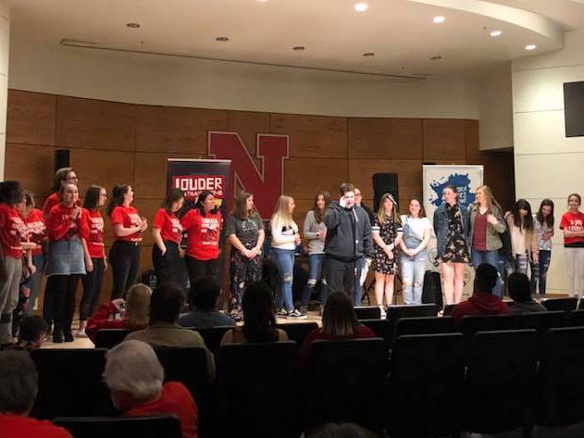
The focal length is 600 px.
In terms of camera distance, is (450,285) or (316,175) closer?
(450,285)

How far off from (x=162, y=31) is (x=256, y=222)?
2.98 m

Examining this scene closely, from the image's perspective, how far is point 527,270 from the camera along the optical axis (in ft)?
26.6

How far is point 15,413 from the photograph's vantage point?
1.58 metres

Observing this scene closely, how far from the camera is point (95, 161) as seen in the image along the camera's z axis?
8.79 m

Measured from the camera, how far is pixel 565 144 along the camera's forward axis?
29.7 feet

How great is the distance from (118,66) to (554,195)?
22.5 ft

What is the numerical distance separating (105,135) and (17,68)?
1.47 m

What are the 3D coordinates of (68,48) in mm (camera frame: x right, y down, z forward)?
(-3191, -2426, 8531)

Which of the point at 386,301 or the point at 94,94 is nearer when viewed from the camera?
the point at 386,301

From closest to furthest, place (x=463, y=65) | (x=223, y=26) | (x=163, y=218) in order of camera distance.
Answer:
(x=163, y=218) < (x=223, y=26) < (x=463, y=65)

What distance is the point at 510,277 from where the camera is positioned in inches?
165

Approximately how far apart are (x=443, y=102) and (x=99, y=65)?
5.88 metres

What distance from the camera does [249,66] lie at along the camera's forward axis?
958 centimetres

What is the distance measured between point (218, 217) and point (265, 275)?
3.67 ft

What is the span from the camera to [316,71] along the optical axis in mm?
10014

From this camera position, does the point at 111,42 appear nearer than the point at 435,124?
Yes

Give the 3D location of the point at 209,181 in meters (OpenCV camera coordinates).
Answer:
(-1.11, -0.50, 8.07)

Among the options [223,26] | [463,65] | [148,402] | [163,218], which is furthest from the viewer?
[463,65]

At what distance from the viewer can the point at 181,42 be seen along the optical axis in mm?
8263

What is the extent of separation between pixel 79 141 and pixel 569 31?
7.40 metres

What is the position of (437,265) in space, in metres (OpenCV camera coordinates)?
(1.97, 0.63, 8.17)

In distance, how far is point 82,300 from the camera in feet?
17.1
